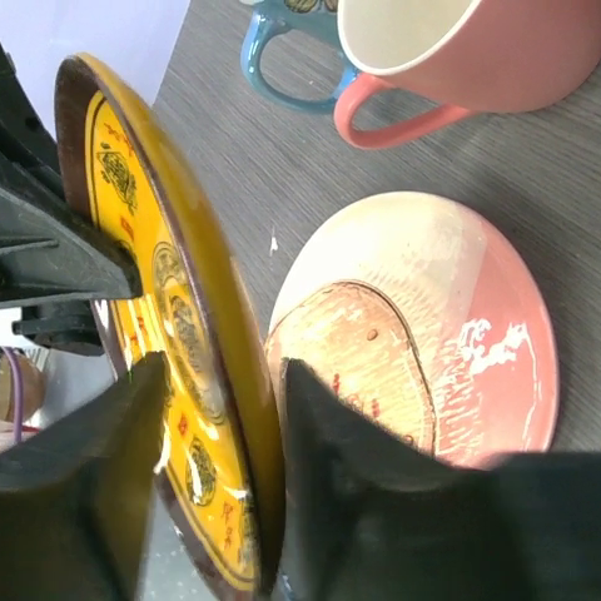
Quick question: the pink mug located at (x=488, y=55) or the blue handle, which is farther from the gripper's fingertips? The blue handle
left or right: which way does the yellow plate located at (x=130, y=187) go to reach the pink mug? Right
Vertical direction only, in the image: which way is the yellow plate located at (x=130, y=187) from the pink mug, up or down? Down
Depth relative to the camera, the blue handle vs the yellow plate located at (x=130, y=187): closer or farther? Farther
